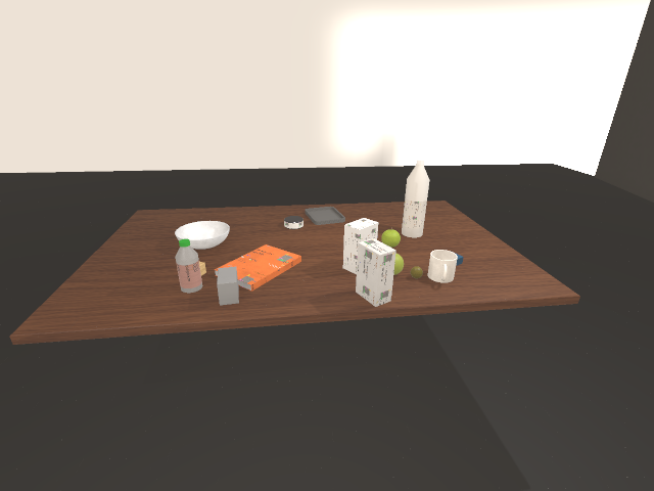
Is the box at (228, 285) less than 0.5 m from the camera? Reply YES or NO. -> NO
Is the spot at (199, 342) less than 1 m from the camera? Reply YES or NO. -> NO
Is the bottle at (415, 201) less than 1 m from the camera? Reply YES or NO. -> NO
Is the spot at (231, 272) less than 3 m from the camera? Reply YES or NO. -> YES
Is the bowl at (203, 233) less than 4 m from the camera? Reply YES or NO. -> YES
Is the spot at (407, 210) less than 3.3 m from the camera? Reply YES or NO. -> YES
